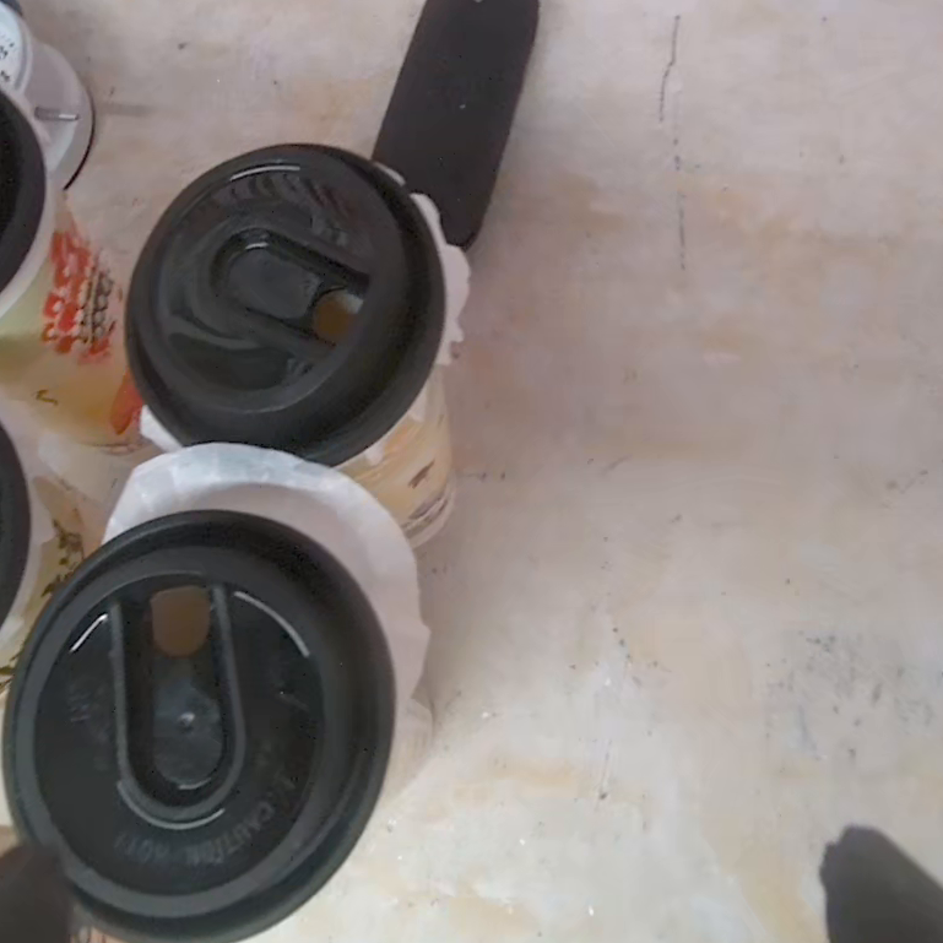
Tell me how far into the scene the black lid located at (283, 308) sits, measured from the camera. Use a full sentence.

The black lid located at (283, 308) lies at roughly 21.5 cm from the camera.

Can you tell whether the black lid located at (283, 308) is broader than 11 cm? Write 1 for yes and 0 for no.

0

